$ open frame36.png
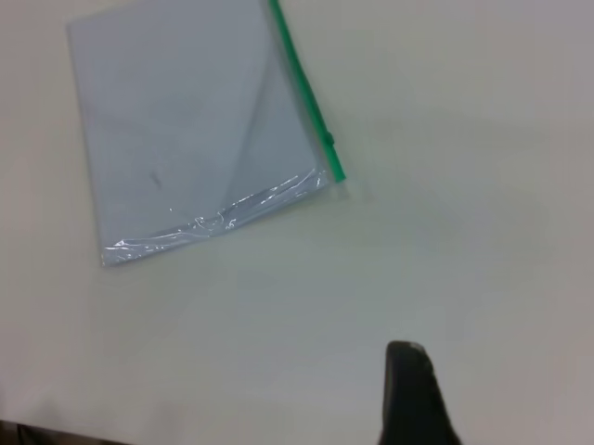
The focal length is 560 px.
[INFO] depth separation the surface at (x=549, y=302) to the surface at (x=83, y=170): 11.3 cm
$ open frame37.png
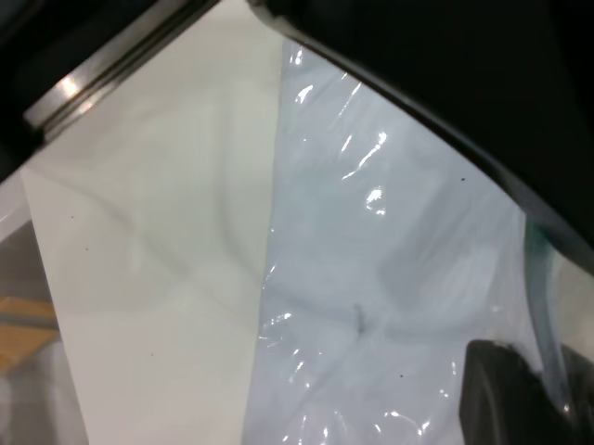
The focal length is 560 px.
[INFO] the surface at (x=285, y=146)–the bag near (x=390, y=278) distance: 9.6 cm
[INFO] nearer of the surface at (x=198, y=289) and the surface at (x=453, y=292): the surface at (x=453, y=292)
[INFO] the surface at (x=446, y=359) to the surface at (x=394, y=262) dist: 5.0 cm
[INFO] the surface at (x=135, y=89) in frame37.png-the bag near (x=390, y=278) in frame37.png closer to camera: the bag near (x=390, y=278) in frame37.png
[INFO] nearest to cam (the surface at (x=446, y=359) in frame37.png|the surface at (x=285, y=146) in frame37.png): the surface at (x=446, y=359) in frame37.png
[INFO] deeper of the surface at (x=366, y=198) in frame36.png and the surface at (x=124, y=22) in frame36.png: the surface at (x=124, y=22) in frame36.png
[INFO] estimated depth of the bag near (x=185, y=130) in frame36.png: 56.2 cm
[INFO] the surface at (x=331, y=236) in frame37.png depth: 28.5 cm
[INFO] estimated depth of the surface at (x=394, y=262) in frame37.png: 26.9 cm
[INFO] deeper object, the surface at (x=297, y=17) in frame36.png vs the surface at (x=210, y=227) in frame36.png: the surface at (x=297, y=17) in frame36.png
